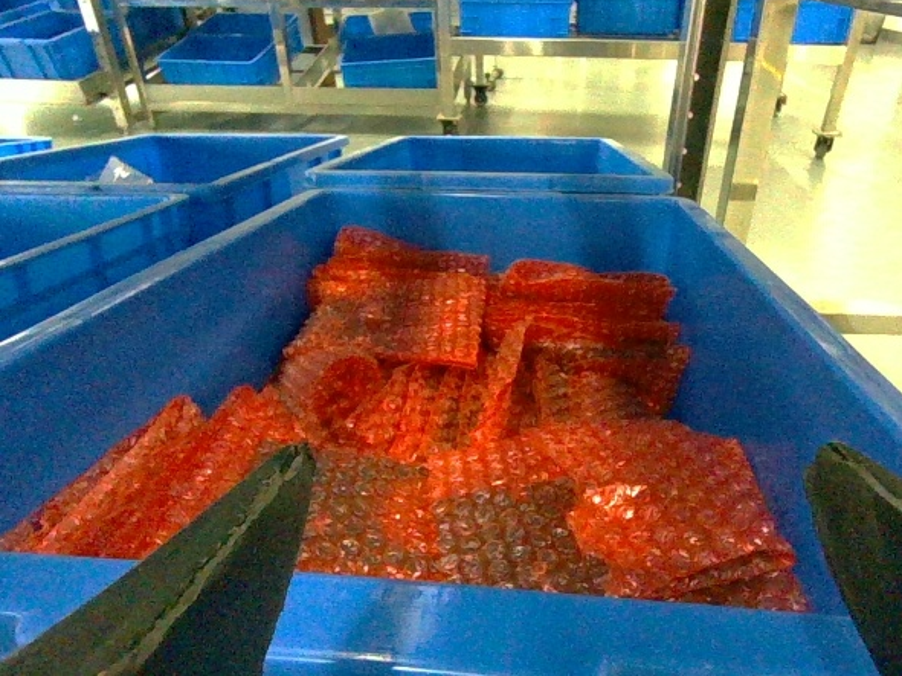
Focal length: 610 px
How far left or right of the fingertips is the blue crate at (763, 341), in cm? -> It's 12.3 centimeters right.
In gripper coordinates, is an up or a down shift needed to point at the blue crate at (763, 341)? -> It's down.
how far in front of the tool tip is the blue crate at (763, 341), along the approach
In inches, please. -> Close to 7.4 inches.
